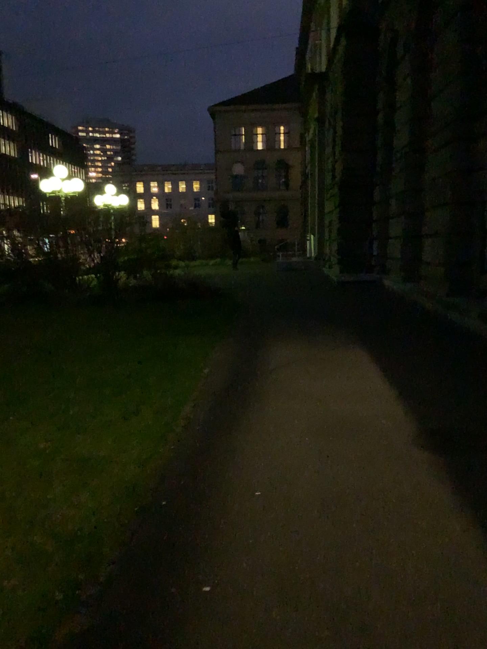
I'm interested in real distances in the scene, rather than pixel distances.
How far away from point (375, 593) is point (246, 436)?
1837 mm

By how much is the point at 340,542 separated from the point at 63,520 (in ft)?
4.65

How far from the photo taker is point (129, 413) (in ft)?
14.5

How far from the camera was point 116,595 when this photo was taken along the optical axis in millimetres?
2236

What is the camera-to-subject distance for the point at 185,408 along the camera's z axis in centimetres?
460

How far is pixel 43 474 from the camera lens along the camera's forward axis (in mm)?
3309

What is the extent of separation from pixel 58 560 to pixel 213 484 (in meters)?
1.01

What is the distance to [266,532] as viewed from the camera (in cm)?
266

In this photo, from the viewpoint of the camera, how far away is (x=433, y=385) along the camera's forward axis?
4.91m

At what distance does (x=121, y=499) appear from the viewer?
3.03m

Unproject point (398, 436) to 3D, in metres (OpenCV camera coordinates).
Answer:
(1.10, 0.84, 3.81)

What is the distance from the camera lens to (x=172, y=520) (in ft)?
9.26

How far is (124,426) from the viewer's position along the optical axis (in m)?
4.14

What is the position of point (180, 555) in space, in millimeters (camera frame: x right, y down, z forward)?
(-290, 1107, 2504)

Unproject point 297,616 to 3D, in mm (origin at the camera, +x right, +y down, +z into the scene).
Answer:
(211, 1163, 2094)

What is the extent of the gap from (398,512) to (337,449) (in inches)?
33.9
